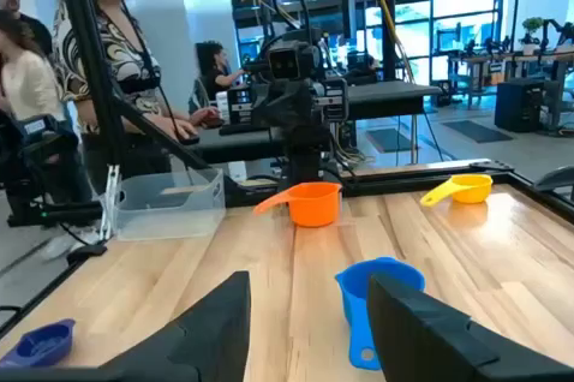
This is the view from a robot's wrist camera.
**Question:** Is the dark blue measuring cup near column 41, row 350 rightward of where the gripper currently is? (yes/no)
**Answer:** no

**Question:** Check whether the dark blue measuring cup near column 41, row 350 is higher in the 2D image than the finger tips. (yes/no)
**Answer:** no

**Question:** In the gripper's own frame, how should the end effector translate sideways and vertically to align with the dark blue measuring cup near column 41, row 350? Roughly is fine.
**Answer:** 25 cm left, then 21 cm down

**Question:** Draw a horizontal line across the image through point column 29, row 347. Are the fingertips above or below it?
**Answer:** above

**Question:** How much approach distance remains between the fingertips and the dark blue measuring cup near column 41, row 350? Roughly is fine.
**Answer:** ~23 cm

